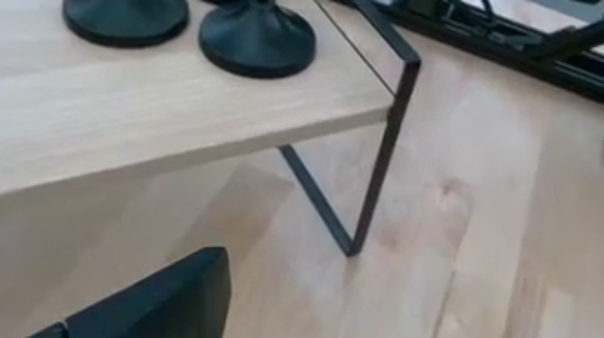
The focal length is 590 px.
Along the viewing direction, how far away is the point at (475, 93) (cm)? 59.7 cm
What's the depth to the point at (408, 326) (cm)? 39.9 cm
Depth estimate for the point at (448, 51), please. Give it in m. 0.646 m
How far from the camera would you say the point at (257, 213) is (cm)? 45.3 cm
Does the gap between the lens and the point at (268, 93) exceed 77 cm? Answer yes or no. no
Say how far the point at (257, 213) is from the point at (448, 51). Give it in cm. 32.2 cm
